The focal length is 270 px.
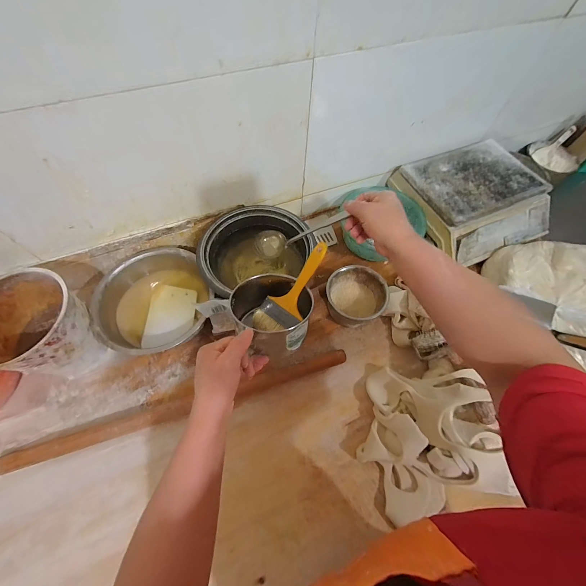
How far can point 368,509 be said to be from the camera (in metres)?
0.473

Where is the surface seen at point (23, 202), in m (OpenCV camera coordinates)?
(-0.451, -0.152, 0.449)

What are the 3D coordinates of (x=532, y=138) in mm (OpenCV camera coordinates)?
(746, -481, 836)

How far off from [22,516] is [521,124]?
1521mm

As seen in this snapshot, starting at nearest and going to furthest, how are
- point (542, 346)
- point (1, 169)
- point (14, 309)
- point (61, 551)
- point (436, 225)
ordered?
point (542, 346) → point (1, 169) → point (61, 551) → point (14, 309) → point (436, 225)

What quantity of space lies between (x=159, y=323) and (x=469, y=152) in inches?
35.56

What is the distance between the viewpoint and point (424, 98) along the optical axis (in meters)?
0.597

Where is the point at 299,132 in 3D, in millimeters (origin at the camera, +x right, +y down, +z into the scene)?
(14, -327, 547)

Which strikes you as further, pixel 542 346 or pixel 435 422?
pixel 435 422

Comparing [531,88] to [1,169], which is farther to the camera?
[531,88]

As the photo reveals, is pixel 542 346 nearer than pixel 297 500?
Yes

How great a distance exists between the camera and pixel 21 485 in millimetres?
475

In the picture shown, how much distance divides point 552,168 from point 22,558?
1.550 m

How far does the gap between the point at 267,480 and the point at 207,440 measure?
0.830 ft

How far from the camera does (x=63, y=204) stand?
1.565 ft

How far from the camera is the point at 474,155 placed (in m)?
0.727

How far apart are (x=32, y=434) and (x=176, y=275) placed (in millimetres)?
403

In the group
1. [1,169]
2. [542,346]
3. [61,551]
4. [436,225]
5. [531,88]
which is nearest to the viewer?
[542,346]

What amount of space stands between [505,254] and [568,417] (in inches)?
19.80

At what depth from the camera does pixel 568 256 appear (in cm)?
60.1

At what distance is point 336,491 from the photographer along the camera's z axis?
484mm

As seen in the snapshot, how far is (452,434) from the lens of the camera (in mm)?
450

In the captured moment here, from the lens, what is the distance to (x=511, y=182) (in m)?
0.678
